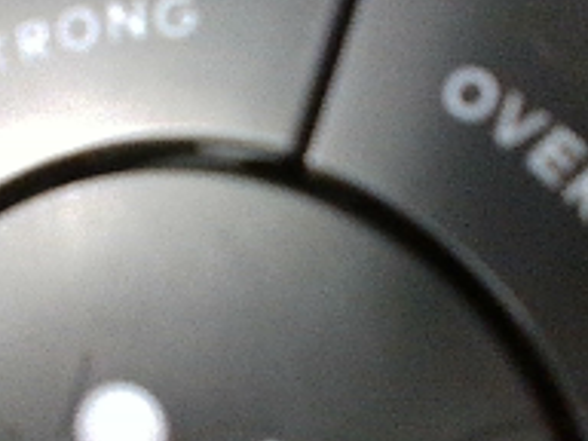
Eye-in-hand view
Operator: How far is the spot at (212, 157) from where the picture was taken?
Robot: Roughly 0.046 metres.
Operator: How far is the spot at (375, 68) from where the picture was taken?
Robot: Roughly 0.044 metres.
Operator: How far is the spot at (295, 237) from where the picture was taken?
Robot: Roughly 0.045 metres.
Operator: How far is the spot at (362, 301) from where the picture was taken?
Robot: Roughly 0.045 metres.
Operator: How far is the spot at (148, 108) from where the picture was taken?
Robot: Roughly 0.046 metres.
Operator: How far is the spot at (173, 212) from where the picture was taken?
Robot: Roughly 0.046 metres.
